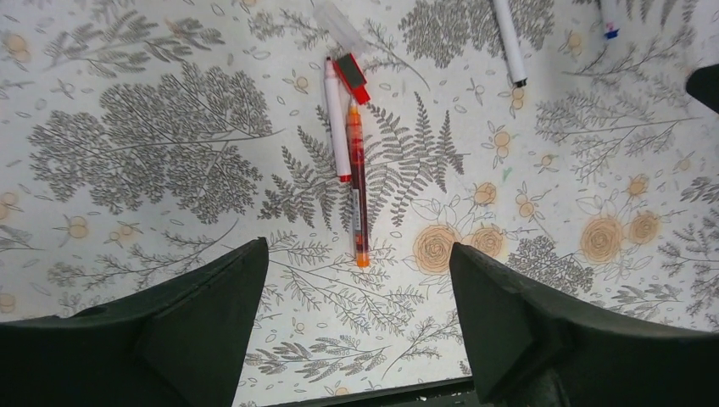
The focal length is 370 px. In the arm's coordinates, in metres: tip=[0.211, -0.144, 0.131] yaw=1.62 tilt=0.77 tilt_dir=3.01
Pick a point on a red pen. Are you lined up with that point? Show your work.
Red pen: at (360, 231)
Spot straight below the gripper: (329, 213)
Gap right in the picture ~ 0.022 m
Gap up in the picture ~ -0.012 m
Picture right, in the arm's axes = (cos(yaw), sin(yaw)) = (cos(1.62), sin(1.62)) = (-0.049, 0.999)
Picture up, in the arm's axes = (-sin(yaw), cos(yaw)) = (-0.999, -0.049)
Move = gap right * picture right + gap up * picture up = 0.022 * (-0.049, 0.999) + (-0.012) * (-0.999, -0.049) = (0.011, 0.023) m
Target = tip + move = (0.211, -0.144) + (0.011, 0.023) = (0.222, -0.121) m
Distance to move = sqrt(0.011**2 + 0.023**2) = 0.025 m
Lined up (within 0.02 m)? 0.025 >= 0.02, so no
